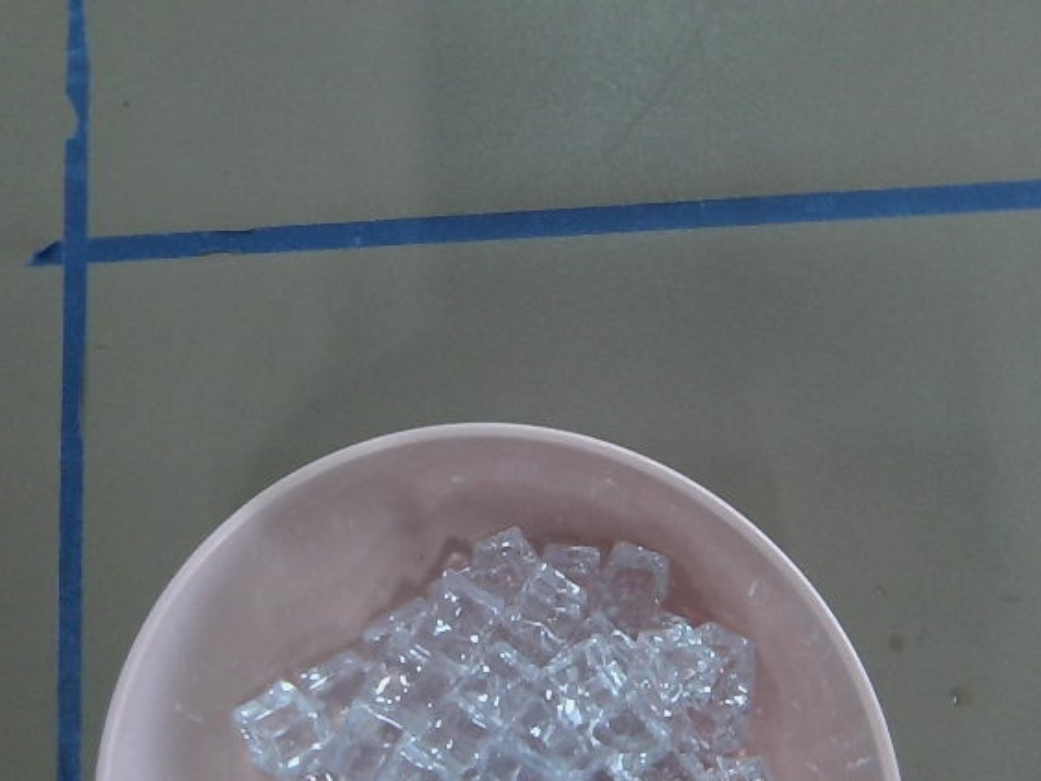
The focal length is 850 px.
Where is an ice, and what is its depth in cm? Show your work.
Pixel: (281, 724)
Edge pixels: (251, 700), (309, 757)
Apparent size = sqrt((309 - 251)**2 + (757 - 700)**2) = 81 px
True size ~ 2.6 cm
Depth = focal length * true size / apparent size = 850 * 2.6 / 81 = 27.3 cm
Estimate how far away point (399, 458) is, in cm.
22.6
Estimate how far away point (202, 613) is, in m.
0.236
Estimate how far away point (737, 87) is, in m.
0.314
